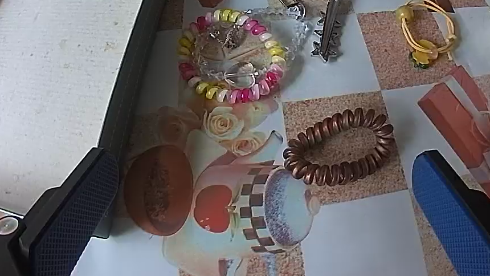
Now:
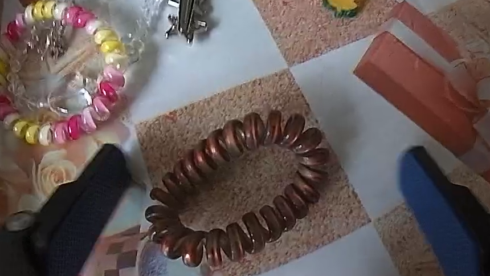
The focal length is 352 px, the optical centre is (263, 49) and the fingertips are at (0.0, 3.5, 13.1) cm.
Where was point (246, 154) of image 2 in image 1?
[349, 131]
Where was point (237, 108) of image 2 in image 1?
[347, 106]
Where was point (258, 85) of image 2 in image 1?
[360, 96]
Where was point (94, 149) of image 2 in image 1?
[252, 111]
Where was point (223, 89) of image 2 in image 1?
[340, 94]
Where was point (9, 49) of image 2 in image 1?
[196, 35]
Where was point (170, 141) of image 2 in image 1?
[302, 117]
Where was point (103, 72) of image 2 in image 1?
[270, 66]
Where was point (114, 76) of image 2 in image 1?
[277, 70]
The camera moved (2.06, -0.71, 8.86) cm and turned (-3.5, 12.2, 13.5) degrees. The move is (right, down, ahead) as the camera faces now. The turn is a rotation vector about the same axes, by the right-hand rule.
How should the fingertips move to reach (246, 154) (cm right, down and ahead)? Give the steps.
Match in image 1: (349, 131)
Lens distortion: small
With the camera's turn undone = (349, 131) rotated by (3.5, -12.2, -13.5) degrees = (286, 94)
Shift in y = 94 - 154 = -60 px
Pixels from centre = 94 - 49 = 45 px
Depth = (focal length × move down - pixels from centre × move ahead) / shift = (352 × (-0.71) - 45 × 8.86) / (-60) = (-249.92 - 398.7) / (-60) = -648.62 / (-60) = 10.8 cm
Right of the camera = (x - centre x) × depth / focal length = (246 - 263) × 10.8 / 352 = -0.5 cm
Down from the camera = (y - centre y) × depth / focal length = (154 - 49) × 10.8 / 352 = 3.2 cm
Offset = (right, down, depth) - fingertips = (-0.5, 3.2, 10.8) - (0.0, 3.5, 13.1) = (-0.5, -0.3, -2.3) cm
Between the fingers? yes
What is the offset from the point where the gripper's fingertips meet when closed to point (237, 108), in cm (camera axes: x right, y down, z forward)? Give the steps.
Match in image 1: (347, 106)
Lens distortion: too large to triangulate
Depth ≈ 12.8 cm
Right of the camera = (x - centre x) × depth / focal length = (237 - 263) × 12.8 / 352 = -0.9 cm
Down from the camera = (y - centre y) × depth / focal length = (108 - 49) × 12.8 / 352 = 2.1 cm
Offset = (right, down, depth) - fingertips = (-0.9, 2.1, 12.8) - (0.0, 3.5, 13.1) = (-0.9, -1.4, -0.3) cm
Between the fingers? maybe
